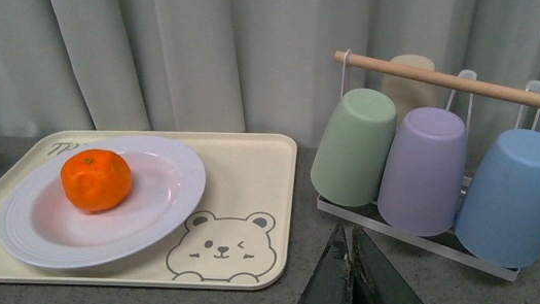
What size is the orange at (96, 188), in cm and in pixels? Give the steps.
Physical size ~ 7.3 cm
Endpoints: (96, 149), (96, 211)
Apparent size = 211 - 149 = 62 px
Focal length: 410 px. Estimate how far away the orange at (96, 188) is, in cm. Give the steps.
Depth = focal length * physical size / apparent size = 410 * 7.3 / 62 = 48.3 cm
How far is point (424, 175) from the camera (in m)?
0.361
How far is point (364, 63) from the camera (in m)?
0.449
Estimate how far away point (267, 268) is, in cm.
42.5
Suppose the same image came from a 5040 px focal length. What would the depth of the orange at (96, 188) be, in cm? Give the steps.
Depth = focal length * physical size / apparent size = 5040 * 7.3 / 62 = 593.4 cm
